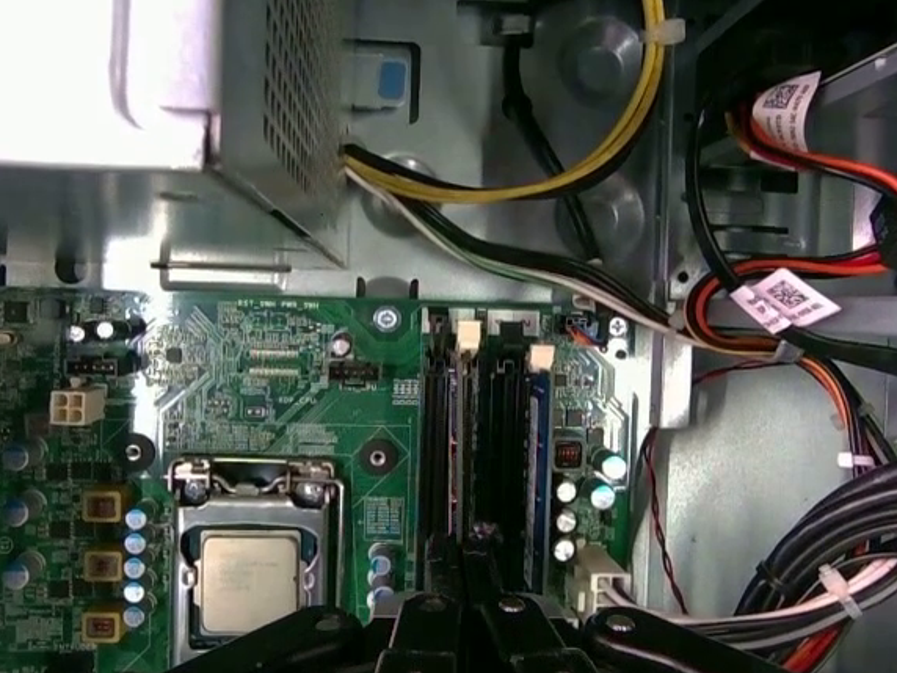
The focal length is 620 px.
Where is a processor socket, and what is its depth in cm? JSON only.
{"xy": [246, 576], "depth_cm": 18.8}
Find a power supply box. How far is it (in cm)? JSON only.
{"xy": [124, 44], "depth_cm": 5.0}
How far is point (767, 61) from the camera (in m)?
0.144
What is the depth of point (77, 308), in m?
0.189
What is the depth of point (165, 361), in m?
0.191
